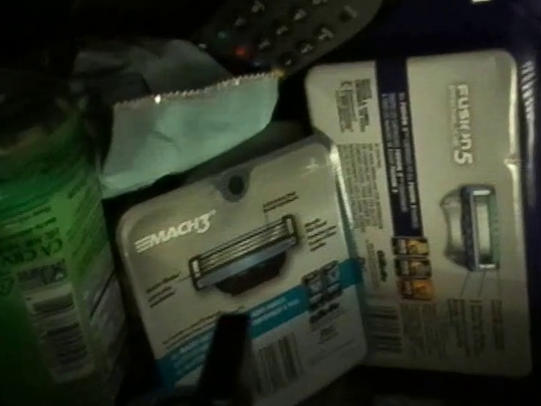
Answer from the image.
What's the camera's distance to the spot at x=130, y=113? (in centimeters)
Around 24.3 centimeters.
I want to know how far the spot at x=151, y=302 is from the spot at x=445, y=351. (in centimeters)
Around 13.4 centimeters.
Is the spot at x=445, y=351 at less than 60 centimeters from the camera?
Yes.
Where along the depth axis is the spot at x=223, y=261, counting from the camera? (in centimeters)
Around 28.8 centimeters.
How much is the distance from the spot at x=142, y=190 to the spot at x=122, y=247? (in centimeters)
Around 2.3 centimeters.
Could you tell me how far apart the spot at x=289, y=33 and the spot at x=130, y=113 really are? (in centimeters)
Around 7.9 centimeters.
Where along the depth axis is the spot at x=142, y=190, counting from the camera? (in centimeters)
Around 27.4 centimeters.
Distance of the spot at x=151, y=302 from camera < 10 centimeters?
No.
